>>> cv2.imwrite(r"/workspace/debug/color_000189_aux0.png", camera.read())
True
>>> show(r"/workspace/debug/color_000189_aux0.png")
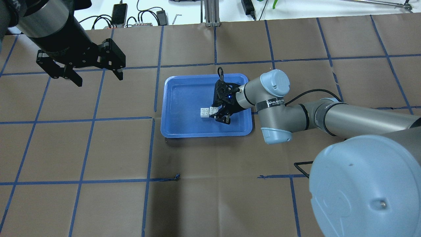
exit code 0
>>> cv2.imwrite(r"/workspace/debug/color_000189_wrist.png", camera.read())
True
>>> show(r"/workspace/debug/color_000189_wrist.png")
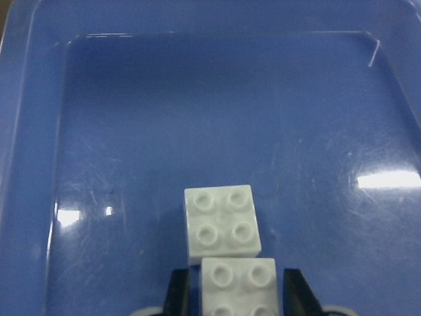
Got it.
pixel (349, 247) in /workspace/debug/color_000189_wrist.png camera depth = 18 cm
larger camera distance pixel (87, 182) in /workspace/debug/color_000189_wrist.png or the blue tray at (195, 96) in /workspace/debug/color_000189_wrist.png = the blue tray at (195, 96) in /workspace/debug/color_000189_wrist.png
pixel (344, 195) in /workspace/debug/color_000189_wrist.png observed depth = 19 cm
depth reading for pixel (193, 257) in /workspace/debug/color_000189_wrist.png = 15 cm
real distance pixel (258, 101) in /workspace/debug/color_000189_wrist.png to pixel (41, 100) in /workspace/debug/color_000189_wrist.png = 12 cm
